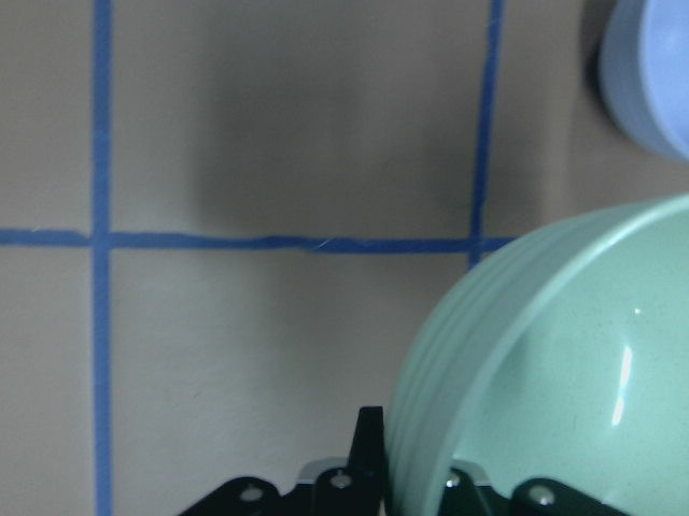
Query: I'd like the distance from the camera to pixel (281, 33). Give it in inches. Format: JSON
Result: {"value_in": 11.8}
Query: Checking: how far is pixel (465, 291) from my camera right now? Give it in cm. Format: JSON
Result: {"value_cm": 14.2}
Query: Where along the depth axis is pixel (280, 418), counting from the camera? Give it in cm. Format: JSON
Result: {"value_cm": 33.5}
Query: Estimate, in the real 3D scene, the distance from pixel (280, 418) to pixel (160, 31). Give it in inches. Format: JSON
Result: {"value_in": 9.9}
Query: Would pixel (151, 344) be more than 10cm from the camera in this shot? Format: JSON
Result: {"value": true}
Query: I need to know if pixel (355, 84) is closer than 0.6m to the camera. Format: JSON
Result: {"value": true}
